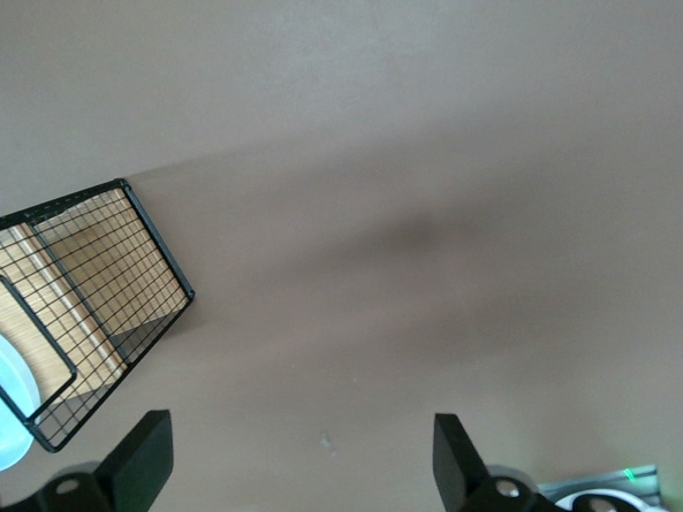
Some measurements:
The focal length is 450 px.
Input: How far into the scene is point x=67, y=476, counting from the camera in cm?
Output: About 10.7 cm.
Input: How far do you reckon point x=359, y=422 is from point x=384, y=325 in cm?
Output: Just about 15.0 cm.
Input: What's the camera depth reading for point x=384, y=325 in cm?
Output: About 52.2 cm.
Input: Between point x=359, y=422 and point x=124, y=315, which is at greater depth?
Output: Point x=359, y=422.
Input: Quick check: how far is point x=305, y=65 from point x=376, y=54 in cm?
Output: Approximately 6.7 cm.
